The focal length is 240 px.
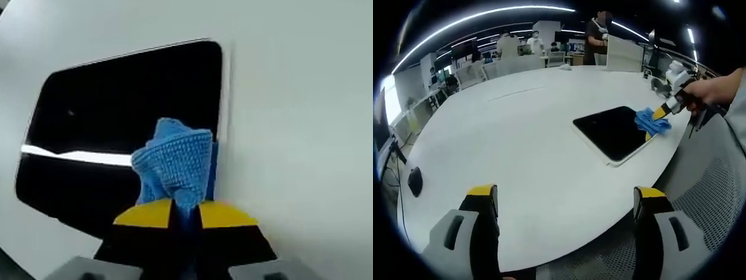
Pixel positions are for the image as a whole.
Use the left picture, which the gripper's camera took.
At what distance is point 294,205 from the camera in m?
0.13

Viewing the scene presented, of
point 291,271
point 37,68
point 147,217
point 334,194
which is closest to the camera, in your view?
point 291,271

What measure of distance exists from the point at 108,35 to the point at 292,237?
0.26 metres

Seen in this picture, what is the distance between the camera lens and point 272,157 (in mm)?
140

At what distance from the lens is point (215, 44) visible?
0.564 feet

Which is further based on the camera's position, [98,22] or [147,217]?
[98,22]

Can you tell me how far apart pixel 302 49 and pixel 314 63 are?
0.047 ft

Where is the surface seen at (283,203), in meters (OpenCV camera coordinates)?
(0.056, 0.039, 0.130)

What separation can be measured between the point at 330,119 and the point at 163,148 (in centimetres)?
10.1

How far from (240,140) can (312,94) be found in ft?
0.18

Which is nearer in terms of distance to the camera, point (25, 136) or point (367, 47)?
point (367, 47)

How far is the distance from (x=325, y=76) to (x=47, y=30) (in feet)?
1.31

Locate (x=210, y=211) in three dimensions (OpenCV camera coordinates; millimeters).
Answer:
(10, 31, 100)

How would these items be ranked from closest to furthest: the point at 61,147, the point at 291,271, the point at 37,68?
the point at 291,271
the point at 61,147
the point at 37,68

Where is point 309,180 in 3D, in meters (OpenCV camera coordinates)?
(0.071, 0.026, 0.127)

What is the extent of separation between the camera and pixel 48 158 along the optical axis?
21.5 cm

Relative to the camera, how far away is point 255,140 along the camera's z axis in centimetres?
14.6

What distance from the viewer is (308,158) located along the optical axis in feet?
0.43

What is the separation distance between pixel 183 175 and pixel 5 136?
314 millimetres

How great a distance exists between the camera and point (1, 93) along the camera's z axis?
1.097 ft

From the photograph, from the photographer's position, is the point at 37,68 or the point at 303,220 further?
the point at 37,68

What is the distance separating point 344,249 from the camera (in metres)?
0.11

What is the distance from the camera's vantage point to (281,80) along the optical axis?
0.15m
